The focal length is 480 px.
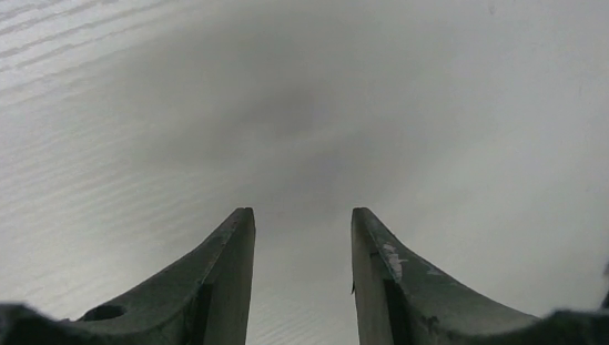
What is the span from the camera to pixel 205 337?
7.6cm

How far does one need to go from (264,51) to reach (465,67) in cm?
8.1

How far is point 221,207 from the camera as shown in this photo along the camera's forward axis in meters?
0.17

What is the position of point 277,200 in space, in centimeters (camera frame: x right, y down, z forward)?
(-1.0, 1.0, 17.7)

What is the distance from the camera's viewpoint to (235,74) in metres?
0.16

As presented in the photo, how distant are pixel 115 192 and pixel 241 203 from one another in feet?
0.14

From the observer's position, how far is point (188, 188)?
16.6 centimetres

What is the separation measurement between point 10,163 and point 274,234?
90mm

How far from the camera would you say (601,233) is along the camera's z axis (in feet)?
0.75

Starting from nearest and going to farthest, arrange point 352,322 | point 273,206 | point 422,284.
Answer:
point 422,284 < point 273,206 < point 352,322

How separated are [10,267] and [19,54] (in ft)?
0.22

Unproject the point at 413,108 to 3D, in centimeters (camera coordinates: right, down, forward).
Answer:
(4.2, -2.5, 18.5)

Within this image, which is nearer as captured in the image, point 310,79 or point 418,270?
point 418,270

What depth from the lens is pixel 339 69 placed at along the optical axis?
0.17m

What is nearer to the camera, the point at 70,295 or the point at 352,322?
the point at 70,295

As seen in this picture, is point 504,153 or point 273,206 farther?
point 504,153

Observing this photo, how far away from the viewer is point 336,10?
16.7 centimetres

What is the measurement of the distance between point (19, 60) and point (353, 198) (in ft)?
0.40

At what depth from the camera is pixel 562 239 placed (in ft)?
0.73

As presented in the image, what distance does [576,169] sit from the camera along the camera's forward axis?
21.5 centimetres

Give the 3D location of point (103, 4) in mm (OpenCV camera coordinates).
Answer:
(-62, -51, 145)

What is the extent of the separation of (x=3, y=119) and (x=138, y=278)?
0.220 feet

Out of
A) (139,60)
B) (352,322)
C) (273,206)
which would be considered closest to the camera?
(139,60)
